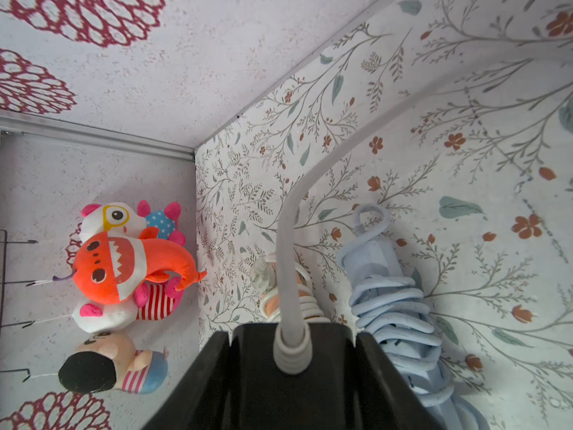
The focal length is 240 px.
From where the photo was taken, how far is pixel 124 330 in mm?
530

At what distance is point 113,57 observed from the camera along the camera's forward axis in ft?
1.184

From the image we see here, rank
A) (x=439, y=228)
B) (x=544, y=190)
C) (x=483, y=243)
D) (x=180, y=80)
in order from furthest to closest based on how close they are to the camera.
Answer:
1. (x=180, y=80)
2. (x=439, y=228)
3. (x=483, y=243)
4. (x=544, y=190)

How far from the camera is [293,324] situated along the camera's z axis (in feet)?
0.262

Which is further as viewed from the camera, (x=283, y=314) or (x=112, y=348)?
(x=112, y=348)

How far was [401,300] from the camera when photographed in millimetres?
198

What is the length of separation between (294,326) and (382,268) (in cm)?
15.4

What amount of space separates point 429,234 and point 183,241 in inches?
22.41

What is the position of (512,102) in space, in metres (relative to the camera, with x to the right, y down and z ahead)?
(0.175, -0.081, 0.179)

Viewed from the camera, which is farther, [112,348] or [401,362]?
[112,348]

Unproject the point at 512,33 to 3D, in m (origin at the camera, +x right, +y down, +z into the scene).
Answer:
(0.176, -0.131, 0.179)

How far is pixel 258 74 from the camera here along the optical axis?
411 mm

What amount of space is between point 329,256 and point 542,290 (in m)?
0.191

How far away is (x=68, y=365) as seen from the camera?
1.471 ft

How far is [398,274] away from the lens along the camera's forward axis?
0.695 feet

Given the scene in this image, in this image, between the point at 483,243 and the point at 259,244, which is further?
the point at 259,244

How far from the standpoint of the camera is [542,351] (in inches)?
6.57

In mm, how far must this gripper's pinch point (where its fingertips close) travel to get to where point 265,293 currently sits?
220

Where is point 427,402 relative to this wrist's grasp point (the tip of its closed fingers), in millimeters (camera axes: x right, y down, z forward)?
(102, 80, 81)

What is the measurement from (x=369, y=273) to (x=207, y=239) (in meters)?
0.453

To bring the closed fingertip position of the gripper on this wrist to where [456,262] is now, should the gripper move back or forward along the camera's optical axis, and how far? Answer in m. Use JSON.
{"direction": "forward", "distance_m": 0.109}

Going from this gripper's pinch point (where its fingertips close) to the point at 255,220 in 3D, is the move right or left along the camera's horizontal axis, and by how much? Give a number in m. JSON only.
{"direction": "left", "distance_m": 0.057}

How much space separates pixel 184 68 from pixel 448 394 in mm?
497

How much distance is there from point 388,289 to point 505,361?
0.095 meters

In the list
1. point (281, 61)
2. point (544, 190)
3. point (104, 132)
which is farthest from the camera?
point (104, 132)

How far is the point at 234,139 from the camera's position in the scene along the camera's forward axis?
0.495 meters

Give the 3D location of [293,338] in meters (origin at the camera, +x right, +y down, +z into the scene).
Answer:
(0.002, 0.037, 0.078)
